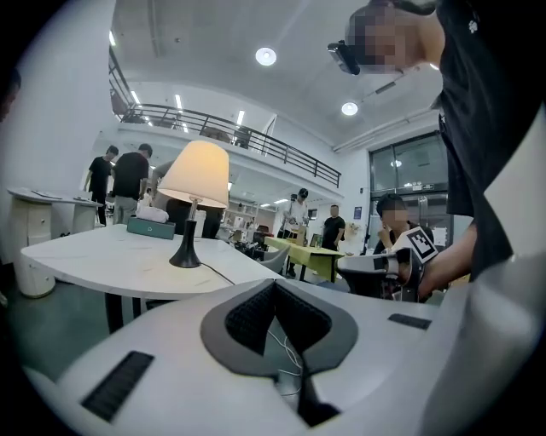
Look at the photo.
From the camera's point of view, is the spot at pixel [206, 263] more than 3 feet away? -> Nope
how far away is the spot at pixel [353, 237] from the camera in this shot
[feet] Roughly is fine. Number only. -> 13
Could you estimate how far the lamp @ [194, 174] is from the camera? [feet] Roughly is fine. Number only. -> 1
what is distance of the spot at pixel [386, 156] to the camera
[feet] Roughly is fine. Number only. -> 11
